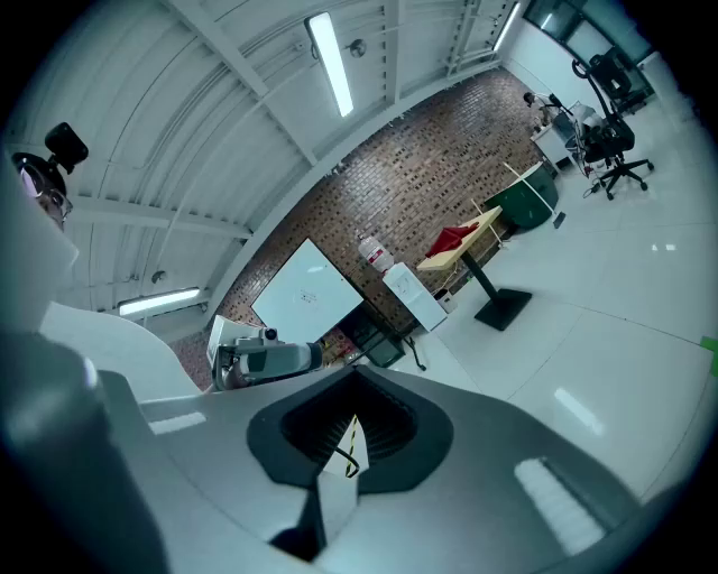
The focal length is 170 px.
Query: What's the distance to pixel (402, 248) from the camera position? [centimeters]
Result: 218.0
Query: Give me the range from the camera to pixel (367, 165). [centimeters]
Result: 209.3
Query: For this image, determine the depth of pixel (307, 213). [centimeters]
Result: 229.9
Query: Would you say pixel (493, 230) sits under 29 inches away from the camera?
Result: no
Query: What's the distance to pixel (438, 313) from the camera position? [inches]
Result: 72.8
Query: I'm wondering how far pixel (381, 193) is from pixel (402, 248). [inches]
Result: 31.4
